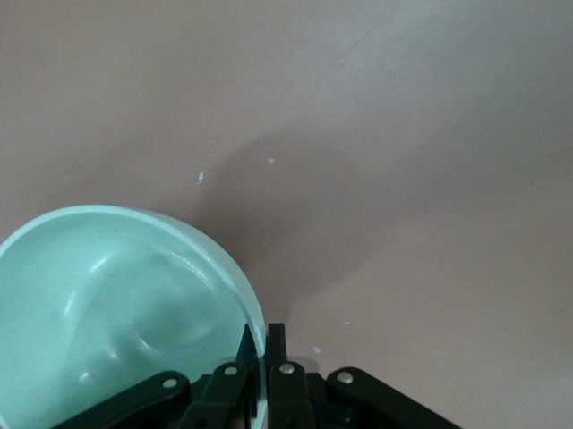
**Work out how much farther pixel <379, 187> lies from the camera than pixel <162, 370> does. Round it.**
~8 cm.

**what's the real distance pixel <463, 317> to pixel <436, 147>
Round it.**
~15 cm.

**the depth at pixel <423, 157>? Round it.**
~28 cm.

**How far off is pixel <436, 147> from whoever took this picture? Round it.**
~27 cm.

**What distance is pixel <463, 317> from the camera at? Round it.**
~30 cm.

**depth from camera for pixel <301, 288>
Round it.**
~29 cm.

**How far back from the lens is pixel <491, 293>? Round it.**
~30 cm.

